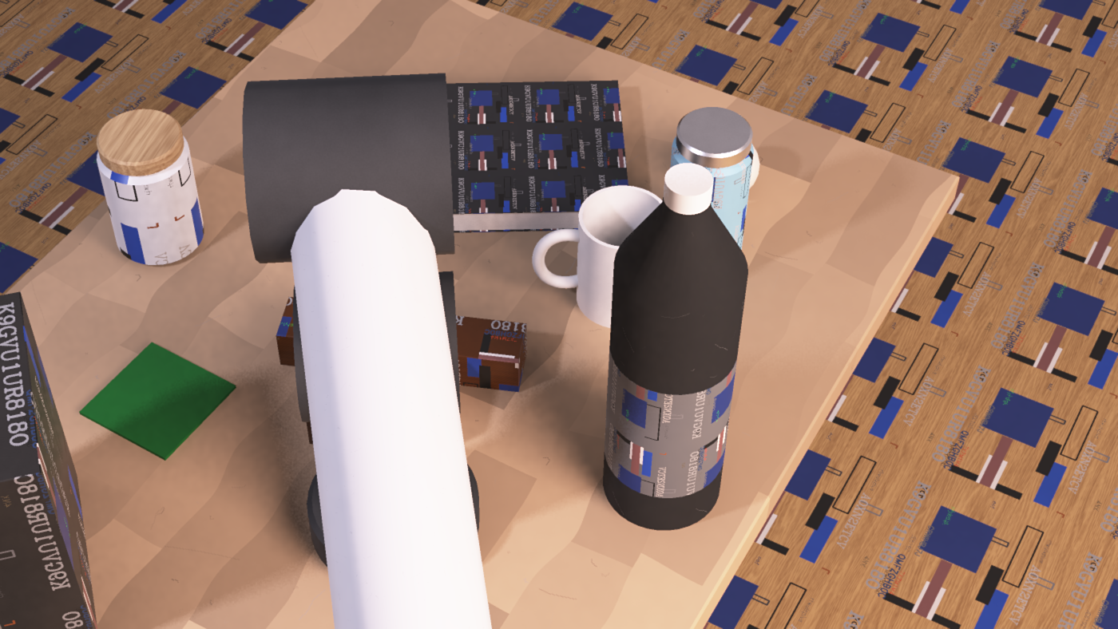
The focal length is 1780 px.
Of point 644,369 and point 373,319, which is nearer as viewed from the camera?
point 373,319

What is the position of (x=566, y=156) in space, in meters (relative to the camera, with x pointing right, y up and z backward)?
(0.007, 0.138, -1.542)

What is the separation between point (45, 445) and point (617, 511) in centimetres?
41.6

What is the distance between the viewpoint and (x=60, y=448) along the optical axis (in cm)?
123.8

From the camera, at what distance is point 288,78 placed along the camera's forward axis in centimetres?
164.3

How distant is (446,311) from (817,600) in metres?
1.260

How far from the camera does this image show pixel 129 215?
56.34 inches

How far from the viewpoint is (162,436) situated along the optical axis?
4.438 feet

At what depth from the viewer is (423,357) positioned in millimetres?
857

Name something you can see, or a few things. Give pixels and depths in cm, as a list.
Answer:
- tile (157,401): 137.6 cm

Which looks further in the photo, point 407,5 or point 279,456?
point 407,5

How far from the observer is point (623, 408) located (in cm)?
122.4

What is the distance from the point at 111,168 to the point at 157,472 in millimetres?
250

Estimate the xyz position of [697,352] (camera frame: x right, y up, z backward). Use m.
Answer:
(0.090, -0.025, -1.159)

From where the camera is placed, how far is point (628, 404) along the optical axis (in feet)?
3.987

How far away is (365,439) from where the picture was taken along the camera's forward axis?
83.3 cm

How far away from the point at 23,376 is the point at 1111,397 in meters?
1.762

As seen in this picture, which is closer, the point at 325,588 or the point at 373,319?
the point at 373,319
